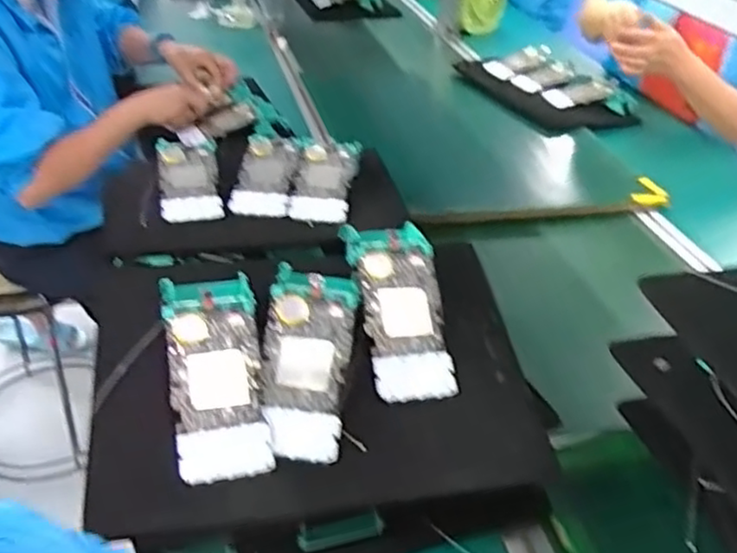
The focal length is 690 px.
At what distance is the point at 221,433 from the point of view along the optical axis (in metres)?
0.518

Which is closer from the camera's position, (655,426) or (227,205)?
(655,426)

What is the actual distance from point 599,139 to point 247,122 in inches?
26.60

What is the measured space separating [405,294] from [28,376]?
136.5cm

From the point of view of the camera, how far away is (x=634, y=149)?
53.56 inches

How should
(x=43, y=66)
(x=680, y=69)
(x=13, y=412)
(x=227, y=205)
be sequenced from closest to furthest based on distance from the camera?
1. (x=227, y=205)
2. (x=43, y=66)
3. (x=680, y=69)
4. (x=13, y=412)

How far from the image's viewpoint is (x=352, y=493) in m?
0.513

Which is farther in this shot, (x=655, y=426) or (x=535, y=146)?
(x=535, y=146)

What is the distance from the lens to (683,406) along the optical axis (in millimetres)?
645

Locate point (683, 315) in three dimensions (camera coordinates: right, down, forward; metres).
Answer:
(0.286, 0.036, 0.628)

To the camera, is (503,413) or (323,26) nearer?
(503,413)

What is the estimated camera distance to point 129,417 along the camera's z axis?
516mm

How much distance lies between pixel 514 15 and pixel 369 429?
1.978m

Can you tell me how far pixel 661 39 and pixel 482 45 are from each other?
3.623ft

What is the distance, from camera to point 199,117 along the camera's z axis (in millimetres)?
1194

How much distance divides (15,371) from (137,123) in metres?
0.844

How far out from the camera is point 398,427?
0.556 meters

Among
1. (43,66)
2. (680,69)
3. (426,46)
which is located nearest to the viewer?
(43,66)

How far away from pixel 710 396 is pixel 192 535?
0.468m

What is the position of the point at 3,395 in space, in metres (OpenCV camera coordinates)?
(-0.853, 0.277, 1.614)

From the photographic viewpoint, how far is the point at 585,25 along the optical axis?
1.537 m

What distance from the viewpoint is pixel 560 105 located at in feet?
4.498

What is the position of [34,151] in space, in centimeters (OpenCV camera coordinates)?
(-46.5, -17.4, 96.3)
